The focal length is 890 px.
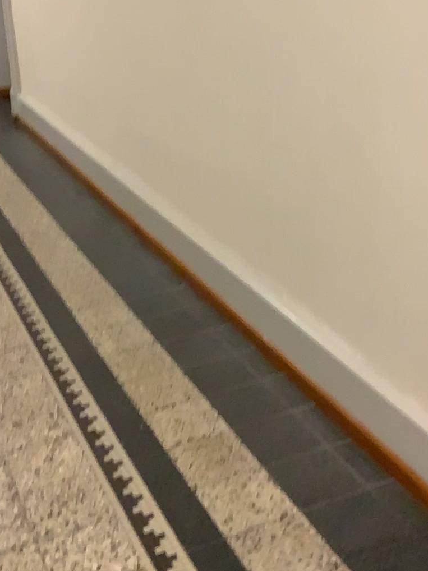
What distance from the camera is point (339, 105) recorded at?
232 cm

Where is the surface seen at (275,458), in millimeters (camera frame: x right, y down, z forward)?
(167, 459, 2466)

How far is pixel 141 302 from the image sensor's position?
11.2 ft

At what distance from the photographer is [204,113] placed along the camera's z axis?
3214mm

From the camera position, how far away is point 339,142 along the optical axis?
2.36 metres

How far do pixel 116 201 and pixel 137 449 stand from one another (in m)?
2.14

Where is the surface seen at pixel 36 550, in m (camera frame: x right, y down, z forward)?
(-0.41, 0.61, 2.18)

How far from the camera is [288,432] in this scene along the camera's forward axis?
8.45 feet

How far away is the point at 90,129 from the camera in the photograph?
4776 millimetres

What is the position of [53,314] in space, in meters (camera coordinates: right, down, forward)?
(-0.59, 0.11, 3.34)

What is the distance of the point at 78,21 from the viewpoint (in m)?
4.56

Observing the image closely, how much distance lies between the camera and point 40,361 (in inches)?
120

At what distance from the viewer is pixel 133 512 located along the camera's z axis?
7.44 feet

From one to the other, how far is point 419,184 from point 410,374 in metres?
0.50

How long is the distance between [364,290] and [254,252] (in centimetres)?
69
